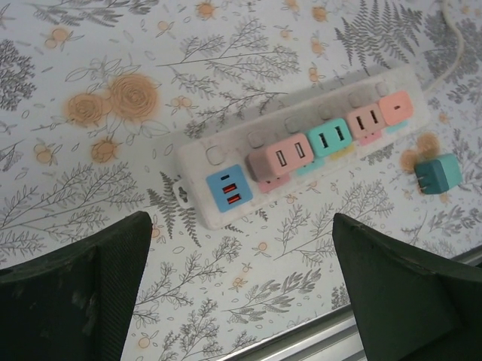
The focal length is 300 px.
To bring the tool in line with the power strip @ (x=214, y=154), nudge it left.
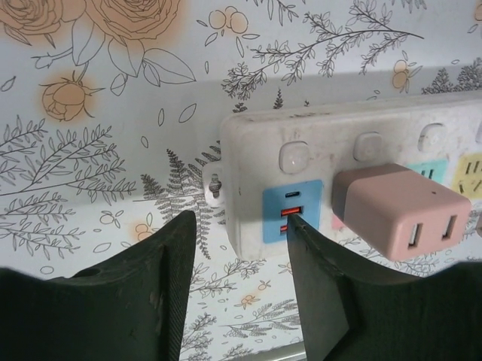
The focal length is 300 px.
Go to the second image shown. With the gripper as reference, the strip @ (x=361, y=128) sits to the right.
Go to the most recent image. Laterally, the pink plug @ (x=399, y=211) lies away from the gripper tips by 6.4 cm to the right.
